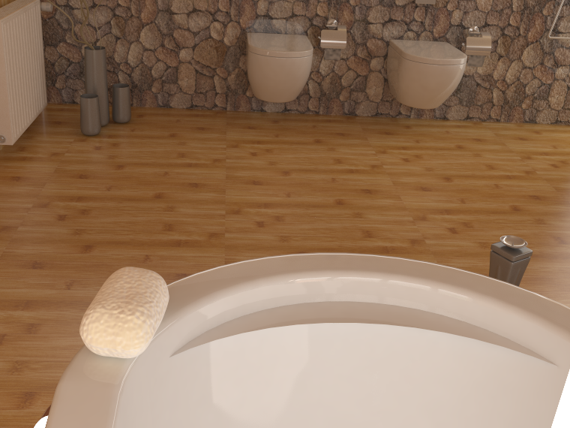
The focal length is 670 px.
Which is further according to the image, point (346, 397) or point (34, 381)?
point (34, 381)

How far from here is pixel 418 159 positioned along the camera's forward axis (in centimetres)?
368

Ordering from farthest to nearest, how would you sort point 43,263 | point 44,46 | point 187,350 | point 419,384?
1. point 44,46
2. point 43,263
3. point 419,384
4. point 187,350

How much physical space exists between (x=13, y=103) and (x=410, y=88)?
216 centimetres

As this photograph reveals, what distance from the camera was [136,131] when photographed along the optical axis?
12.4 feet

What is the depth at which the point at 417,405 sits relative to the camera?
1.22 metres

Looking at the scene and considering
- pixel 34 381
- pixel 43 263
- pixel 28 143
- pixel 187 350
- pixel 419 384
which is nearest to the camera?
pixel 187 350

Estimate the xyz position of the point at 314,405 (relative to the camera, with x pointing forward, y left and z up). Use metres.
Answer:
(1.22, -0.05, -0.35)

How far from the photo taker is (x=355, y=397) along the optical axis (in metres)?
1.23

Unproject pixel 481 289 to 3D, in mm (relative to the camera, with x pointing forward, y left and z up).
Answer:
(1140, -329, -126)

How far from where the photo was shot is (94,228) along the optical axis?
2682mm

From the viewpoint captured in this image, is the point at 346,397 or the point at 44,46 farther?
the point at 44,46

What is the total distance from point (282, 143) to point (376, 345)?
2643 mm

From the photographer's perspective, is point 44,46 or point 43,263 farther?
point 44,46

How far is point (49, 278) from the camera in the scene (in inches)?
91.5

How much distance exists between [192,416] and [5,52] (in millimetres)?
2469

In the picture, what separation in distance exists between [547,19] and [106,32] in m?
2.71

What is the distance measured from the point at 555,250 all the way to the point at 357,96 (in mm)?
1808

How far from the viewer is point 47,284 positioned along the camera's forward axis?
2.29 m

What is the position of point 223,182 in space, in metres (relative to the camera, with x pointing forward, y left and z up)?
(3.20, 0.30, 0.15)

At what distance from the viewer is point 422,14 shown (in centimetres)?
405

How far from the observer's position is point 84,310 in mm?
2171

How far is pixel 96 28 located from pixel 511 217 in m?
2.38
